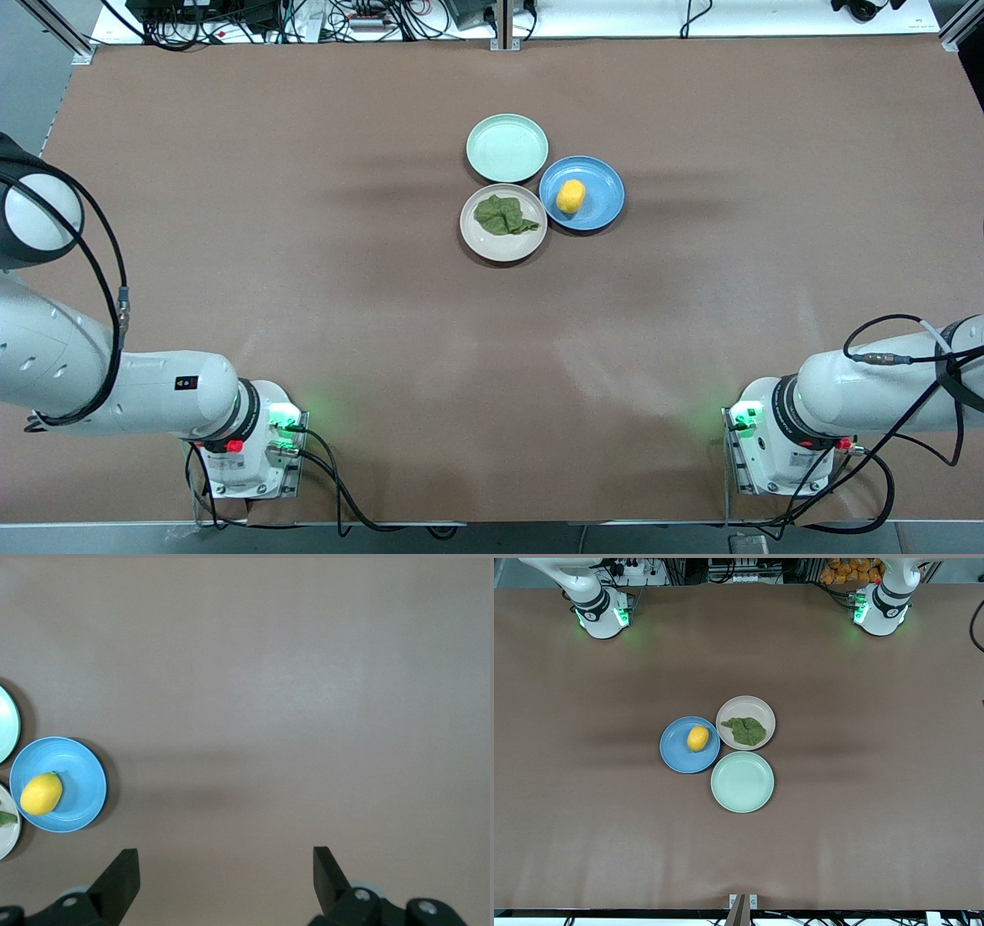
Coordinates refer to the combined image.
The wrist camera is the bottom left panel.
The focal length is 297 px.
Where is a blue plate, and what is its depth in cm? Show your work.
Pixel: (83, 781)
Edge pixels: (9, 784), (106, 784)
Span in the image = 106 − 9 = 97 px
Actual span ≈ 19.5 cm
Distance from the camera = focal length × actual span / span in the image = 297 × 19.5 / 97 = 59.7 cm
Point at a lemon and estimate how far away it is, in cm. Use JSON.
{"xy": [41, 792], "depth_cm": 55.4}
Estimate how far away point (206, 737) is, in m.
0.601
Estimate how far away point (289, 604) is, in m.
0.572
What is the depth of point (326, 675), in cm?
58.2
